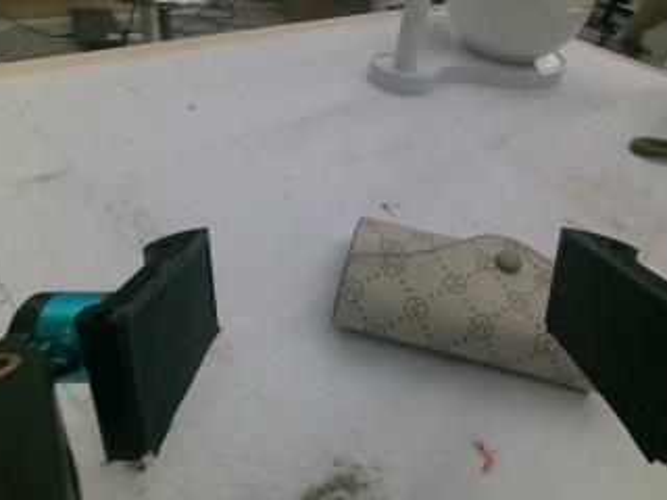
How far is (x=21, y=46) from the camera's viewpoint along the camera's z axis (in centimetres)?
181.6

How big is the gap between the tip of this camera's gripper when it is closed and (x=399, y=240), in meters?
0.080

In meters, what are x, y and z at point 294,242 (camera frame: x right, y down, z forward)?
(-0.019, -0.004, 0.222)

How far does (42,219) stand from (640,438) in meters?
0.236

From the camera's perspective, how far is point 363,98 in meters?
0.361

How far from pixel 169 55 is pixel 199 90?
6.9cm

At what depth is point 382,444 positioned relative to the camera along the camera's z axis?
0.152 metres

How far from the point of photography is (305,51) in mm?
426

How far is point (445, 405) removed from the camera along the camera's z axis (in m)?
0.166

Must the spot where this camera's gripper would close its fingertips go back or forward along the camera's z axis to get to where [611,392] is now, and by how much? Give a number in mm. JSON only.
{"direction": "back", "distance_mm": 30}

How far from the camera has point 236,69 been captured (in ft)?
1.217

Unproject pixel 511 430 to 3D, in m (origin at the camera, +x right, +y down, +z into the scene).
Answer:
(0.064, 0.065, 0.162)

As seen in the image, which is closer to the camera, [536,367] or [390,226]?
[536,367]

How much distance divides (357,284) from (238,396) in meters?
0.058

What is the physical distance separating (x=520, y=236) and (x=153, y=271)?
0.216 m

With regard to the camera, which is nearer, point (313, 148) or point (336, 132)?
point (313, 148)

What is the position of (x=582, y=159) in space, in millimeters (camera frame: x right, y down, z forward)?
(186, -68, 333)

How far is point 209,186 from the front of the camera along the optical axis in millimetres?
247

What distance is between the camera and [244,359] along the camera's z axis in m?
0.170

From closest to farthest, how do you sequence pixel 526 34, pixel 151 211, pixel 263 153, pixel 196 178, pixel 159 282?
pixel 159 282, pixel 151 211, pixel 196 178, pixel 263 153, pixel 526 34

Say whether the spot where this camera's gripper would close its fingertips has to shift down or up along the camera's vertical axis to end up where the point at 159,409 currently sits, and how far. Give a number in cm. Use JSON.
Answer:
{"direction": "down", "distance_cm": 1.9}

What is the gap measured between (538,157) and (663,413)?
0.944 feet

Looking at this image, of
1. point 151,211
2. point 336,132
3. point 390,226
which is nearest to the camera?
point 390,226

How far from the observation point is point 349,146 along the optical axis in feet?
0.986

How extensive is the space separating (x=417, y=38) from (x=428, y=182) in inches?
6.19

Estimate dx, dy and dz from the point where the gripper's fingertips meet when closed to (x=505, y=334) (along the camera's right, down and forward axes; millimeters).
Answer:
(52, 24, 52)

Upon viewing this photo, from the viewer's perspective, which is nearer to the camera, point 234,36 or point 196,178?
point 196,178
